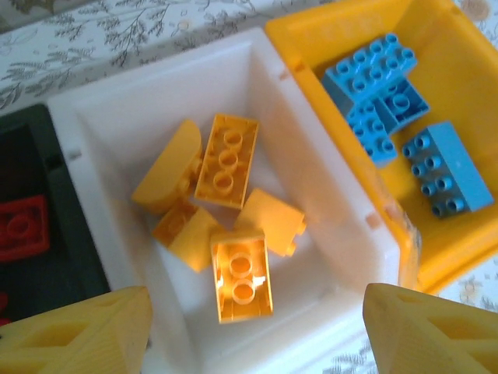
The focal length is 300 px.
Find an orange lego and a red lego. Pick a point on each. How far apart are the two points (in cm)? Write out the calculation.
Orange lego: at (241, 276), depth ~ 17.4 cm
Red lego: at (22, 225), depth ~ 18.4 cm
Difference across the image ~ 13.8 cm
Depth difference = 18.4 - 17.4 = 1.0 cm
Total distance = sqrt(difference across the image**2 + depth difference**2) = sqrt(13.8**2 + 1.0**2) = 13.8 cm
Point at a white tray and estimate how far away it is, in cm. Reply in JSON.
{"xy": [156, 100], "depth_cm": 17.8}
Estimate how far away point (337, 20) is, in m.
0.182
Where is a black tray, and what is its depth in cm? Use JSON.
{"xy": [23, 172], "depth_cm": 17.4}
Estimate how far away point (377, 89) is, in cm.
20.1
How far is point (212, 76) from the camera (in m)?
0.181
